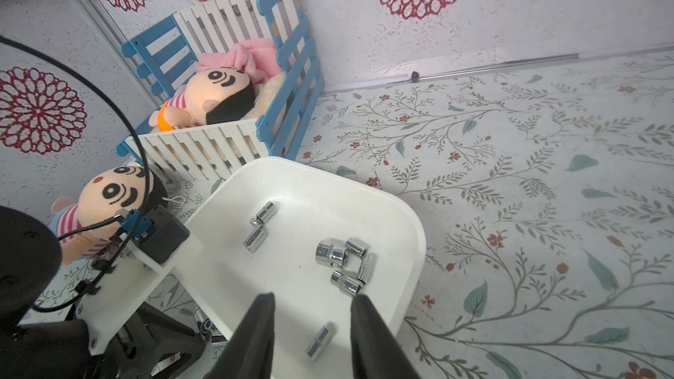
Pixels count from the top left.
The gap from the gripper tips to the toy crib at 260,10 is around 37 cm.
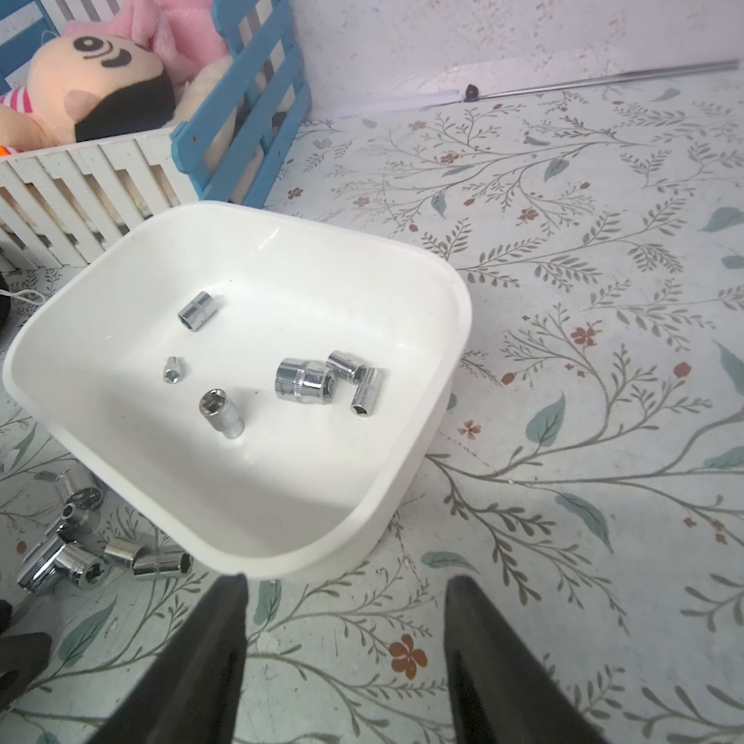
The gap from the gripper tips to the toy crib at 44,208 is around 42 cm.
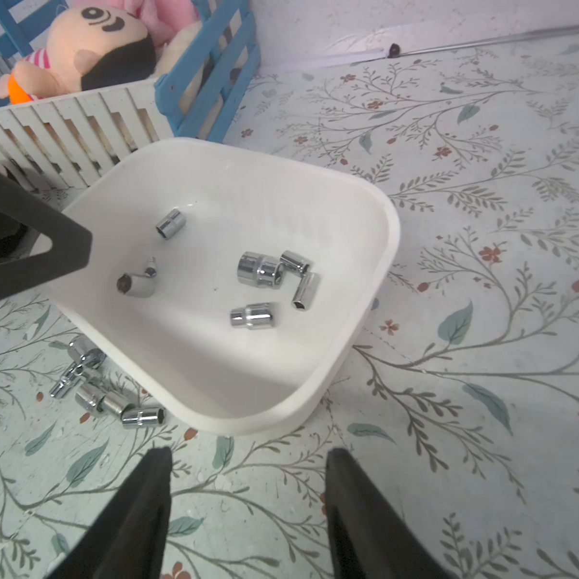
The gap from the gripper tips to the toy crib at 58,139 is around 41 cm.
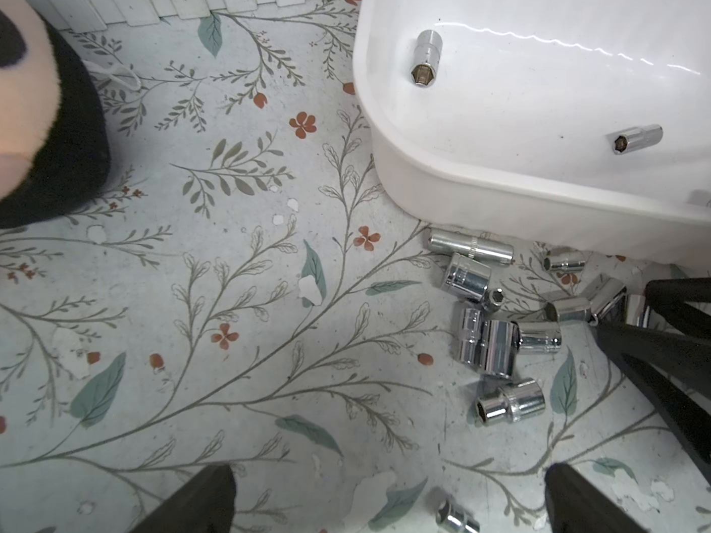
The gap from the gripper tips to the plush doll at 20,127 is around 17 cm.
